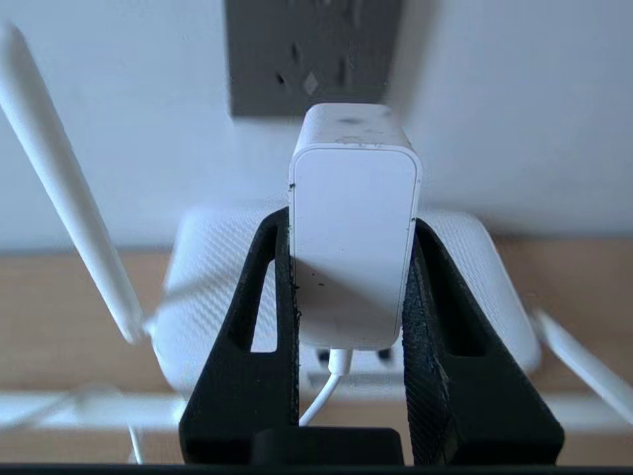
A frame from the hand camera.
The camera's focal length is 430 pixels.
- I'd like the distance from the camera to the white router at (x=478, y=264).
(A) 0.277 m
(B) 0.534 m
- (A) 0.277 m
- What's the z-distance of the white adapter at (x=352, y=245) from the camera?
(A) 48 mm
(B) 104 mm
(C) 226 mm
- (B) 104 mm
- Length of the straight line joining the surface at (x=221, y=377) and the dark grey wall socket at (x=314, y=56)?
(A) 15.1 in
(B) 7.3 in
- (B) 7.3 in
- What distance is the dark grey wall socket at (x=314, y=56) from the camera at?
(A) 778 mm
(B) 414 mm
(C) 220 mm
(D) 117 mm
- (C) 220 mm
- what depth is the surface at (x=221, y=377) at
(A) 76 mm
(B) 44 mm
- (A) 76 mm
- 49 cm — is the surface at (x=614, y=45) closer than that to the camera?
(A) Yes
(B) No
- (A) Yes
